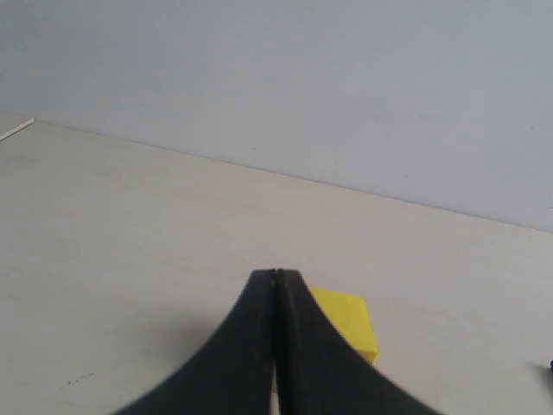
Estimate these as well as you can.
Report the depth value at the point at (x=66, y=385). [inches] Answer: 11.9 inches
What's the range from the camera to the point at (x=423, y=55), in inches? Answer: 23.2 inches
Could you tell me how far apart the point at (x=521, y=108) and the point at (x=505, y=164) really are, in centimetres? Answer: 9.2 centimetres
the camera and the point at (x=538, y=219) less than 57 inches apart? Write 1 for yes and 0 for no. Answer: 1
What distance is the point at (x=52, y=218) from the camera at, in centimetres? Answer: 47.1 centimetres
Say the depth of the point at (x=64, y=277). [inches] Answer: 15.6 inches
